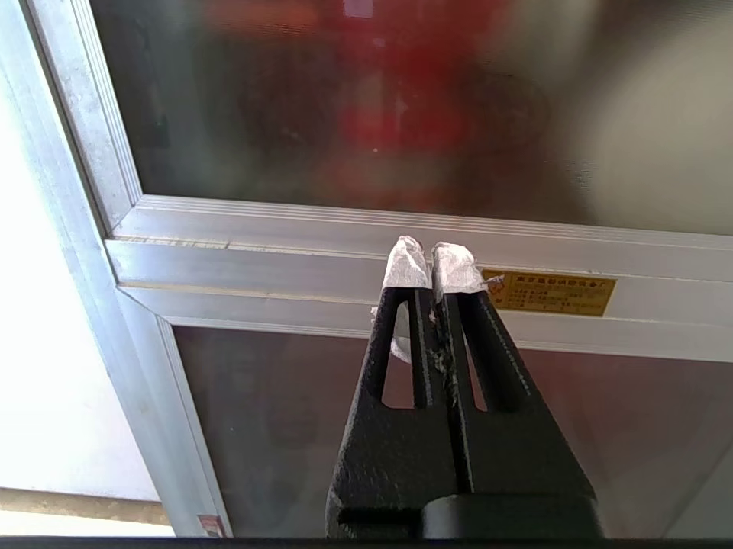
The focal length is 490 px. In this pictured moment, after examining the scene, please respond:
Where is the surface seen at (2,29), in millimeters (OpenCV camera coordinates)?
(-195, -132, 268)

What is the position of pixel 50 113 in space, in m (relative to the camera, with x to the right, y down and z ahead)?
(-0.187, -0.095, 0.294)

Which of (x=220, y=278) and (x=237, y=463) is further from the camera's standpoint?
(x=237, y=463)

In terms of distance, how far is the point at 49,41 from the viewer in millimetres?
275

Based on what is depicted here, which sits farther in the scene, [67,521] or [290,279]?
[67,521]

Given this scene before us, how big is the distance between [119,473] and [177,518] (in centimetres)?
47.5

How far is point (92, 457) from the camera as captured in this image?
3.039 feet

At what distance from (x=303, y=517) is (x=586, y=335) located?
15.07 inches

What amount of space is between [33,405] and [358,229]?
0.792 metres

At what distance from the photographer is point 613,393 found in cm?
39.6

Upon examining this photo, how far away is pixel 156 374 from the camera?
1.370ft

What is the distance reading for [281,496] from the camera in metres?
0.527

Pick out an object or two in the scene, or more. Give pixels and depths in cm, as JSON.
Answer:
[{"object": "small yellow label", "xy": [553, 293], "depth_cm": 33.5}, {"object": "aluminium crossbar", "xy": [279, 260], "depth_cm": 34.1}]

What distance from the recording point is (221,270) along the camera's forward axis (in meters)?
0.349

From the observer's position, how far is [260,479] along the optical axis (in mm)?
510

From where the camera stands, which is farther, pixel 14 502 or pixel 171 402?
pixel 14 502

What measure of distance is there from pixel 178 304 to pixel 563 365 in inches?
11.76

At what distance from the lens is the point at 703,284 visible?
12.67 inches
